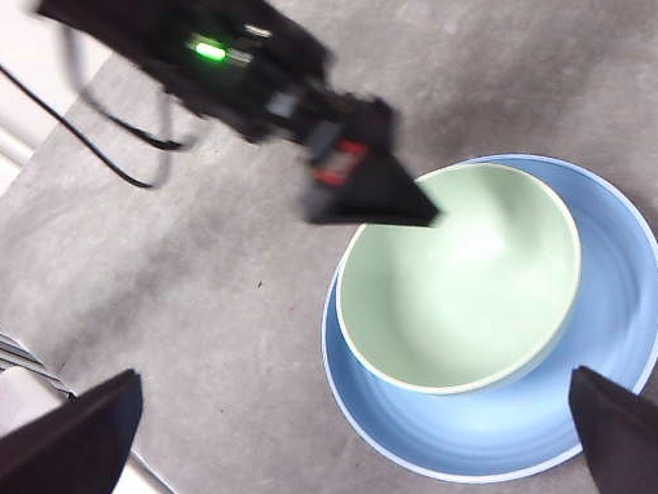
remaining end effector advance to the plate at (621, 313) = 17.6 centimetres
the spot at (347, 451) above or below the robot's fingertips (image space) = Below
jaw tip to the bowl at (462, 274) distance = 25.3 centimetres
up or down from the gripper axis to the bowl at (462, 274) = Down
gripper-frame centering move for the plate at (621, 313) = Right by 14.2 centimetres, down by 7.5 centimetres
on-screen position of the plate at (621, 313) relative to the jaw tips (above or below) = Above
